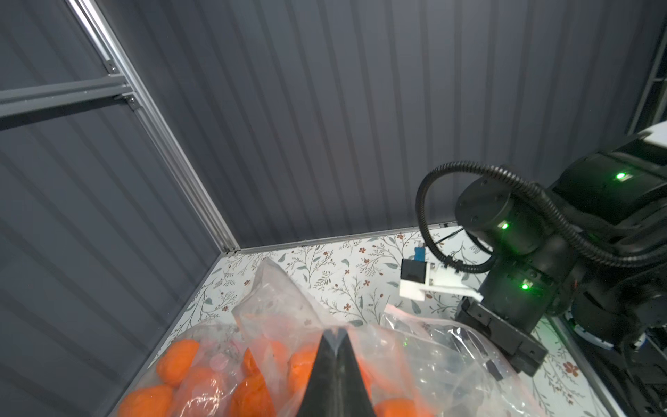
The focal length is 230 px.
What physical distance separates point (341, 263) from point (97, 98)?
590 mm

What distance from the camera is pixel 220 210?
0.701 m

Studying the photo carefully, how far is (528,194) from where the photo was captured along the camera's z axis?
0.198 m

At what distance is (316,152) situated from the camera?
568mm

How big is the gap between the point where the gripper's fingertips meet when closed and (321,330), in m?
0.058

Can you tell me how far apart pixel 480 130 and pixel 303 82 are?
0.389 meters

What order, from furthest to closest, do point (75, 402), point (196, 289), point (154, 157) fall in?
point (196, 289), point (154, 157), point (75, 402)

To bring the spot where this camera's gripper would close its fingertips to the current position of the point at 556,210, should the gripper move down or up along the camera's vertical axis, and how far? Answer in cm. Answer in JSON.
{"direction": "up", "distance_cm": 4.8}

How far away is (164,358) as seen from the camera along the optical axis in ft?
1.240

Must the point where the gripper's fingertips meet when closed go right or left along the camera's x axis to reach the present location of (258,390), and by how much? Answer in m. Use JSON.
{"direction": "left", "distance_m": 0.100}

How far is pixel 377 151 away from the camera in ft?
1.803

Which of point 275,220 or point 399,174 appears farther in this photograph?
point 275,220

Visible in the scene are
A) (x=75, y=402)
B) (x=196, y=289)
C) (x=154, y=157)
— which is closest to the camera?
(x=75, y=402)

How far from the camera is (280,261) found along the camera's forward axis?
23.87 inches

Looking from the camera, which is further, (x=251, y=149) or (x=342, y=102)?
(x=251, y=149)

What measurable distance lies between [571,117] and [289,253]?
0.678 m

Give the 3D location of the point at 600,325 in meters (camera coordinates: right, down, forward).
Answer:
(0.331, 0.137, 0.290)

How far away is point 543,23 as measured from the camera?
1.328 ft

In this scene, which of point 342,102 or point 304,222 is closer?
point 342,102

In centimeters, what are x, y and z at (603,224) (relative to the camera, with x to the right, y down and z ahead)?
(24.2, 1.4, 20.9)

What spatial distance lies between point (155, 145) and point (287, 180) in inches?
12.97

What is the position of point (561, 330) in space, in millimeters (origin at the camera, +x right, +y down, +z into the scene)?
(321, 162, 329)

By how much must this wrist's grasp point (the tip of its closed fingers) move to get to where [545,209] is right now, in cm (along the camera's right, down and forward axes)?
(18.0, -5.0, 10.4)

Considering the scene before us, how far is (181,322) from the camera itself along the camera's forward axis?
1.731 feet

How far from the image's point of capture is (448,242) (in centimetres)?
50.9

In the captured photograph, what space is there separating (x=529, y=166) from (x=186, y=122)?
0.811 metres

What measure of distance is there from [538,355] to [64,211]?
26.97 inches
